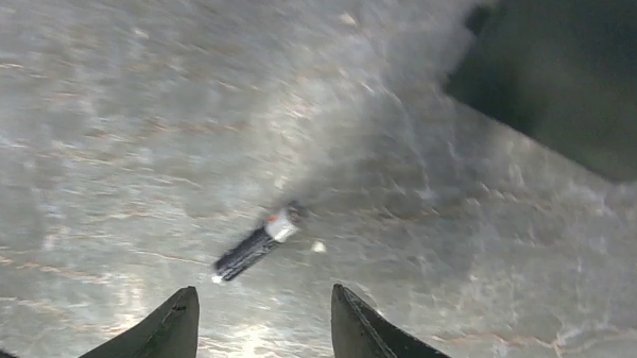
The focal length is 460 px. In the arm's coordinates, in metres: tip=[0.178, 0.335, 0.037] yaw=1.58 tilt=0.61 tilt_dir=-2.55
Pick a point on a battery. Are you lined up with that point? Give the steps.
Battery: pixel (281, 226)
Where the gripper would land, going straight down: (289, 266)
Gap right in the image ≈ -0.002 m
Gap up in the image ≈ 0.015 m
Image right, in the arm's axes = (cos(yaw), sin(yaw)) = (cos(1.58), sin(1.58)) = (-0.009, 1.000)
Image up, in the arm's axes = (-sin(yaw), cos(yaw)) = (-1.000, -0.009)
Move = gap right × image right + gap up × image up = -0.002 × (-0.009, 1.000) + 0.015 × (-1.000, -0.009) = (-0.015, -0.002) m
Target = tip + move = (0.178, 0.335) + (-0.015, -0.002) = (0.163, 0.333) m
Length of the move = √((-0.015)² + (-0.002)²) = 0.015 m
Lined up (within 0.02 m)? 0.015 < 0.02, so yes
